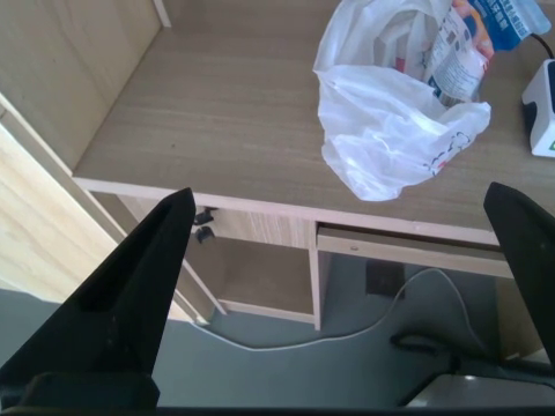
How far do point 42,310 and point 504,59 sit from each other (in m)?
1.30

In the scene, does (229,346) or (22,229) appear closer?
(22,229)

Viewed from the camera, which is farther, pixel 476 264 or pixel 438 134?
pixel 476 264

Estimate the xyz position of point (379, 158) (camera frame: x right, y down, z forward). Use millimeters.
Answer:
(107, -51, 401)

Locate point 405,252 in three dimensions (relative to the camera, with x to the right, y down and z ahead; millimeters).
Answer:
(174, 62, 519)

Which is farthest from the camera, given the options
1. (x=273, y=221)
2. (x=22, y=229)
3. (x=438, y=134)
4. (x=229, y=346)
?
(x=229, y=346)

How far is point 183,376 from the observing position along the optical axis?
1.01m

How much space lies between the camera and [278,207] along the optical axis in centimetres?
45.3

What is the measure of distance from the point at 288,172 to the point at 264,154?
0.04 m

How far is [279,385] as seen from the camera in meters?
0.97

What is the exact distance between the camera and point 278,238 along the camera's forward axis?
21.93 inches

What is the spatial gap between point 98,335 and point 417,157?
386 millimetres

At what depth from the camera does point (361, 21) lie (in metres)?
0.52

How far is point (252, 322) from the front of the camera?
1058mm

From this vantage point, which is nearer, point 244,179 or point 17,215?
point 244,179

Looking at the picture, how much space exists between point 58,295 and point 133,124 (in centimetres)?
66.8

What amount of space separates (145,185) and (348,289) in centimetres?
74.1

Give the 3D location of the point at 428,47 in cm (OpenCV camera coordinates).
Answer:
(22.1, -23.5, 55.8)

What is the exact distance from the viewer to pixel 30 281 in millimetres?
934

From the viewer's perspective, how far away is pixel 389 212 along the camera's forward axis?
0.43 meters

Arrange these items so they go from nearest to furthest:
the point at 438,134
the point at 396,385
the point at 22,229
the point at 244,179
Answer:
the point at 438,134 → the point at 244,179 → the point at 22,229 → the point at 396,385

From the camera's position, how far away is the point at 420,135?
1.251 feet

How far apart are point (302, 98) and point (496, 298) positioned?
0.85 meters
